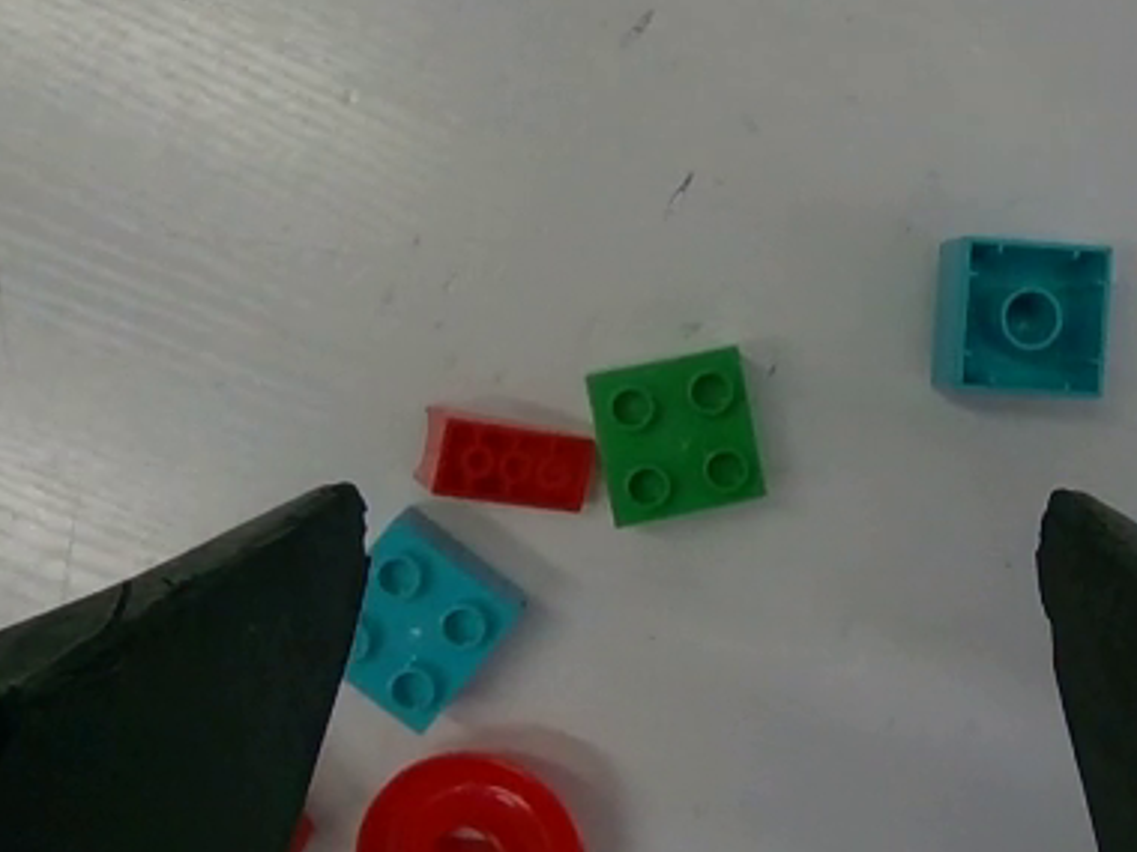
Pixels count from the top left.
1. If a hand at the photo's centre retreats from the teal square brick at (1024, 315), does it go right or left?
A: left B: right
A
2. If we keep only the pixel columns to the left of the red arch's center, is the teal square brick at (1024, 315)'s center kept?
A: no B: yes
A
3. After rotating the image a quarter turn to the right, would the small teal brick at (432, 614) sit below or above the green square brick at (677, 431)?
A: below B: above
B
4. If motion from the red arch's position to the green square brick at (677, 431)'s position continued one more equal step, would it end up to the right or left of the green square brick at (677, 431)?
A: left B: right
B
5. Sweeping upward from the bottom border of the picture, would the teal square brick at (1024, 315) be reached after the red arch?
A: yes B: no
A
